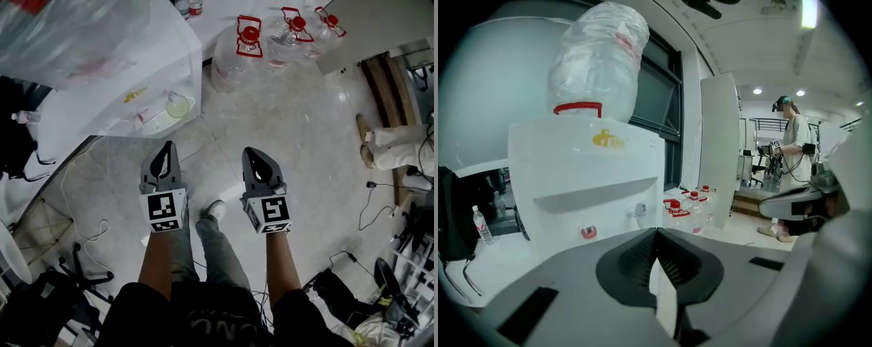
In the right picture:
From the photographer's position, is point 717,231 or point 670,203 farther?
point 717,231

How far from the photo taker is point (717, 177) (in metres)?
1.075

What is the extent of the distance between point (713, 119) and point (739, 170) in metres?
1.031

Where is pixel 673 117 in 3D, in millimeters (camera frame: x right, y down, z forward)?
(256, -770, 1324)

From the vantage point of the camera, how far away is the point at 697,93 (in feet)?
3.581

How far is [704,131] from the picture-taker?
1130 mm

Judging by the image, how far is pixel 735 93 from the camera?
2.675ft

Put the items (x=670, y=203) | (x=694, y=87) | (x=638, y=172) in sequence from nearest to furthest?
(x=638, y=172) → (x=670, y=203) → (x=694, y=87)

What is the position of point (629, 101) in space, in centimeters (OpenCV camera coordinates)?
(-6.3, -17.8, 22.5)

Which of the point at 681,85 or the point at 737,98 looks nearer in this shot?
the point at 737,98

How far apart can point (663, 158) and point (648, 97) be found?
3.871 feet

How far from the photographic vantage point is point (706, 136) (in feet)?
3.674

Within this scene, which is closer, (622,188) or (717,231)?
(622,188)

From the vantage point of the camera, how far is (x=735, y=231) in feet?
3.222

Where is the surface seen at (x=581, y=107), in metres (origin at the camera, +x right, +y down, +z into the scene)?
(-0.137, -0.124, 0.153)

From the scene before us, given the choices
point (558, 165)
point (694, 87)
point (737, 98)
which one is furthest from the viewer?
point (694, 87)

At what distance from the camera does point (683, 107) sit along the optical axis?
1249 mm

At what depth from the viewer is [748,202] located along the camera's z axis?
1499 millimetres

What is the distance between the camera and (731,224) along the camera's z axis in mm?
1126

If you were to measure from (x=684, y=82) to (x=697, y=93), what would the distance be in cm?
31.7

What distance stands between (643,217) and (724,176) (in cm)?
112.9

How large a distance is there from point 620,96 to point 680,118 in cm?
130.4

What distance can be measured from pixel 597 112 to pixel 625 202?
0.204 metres
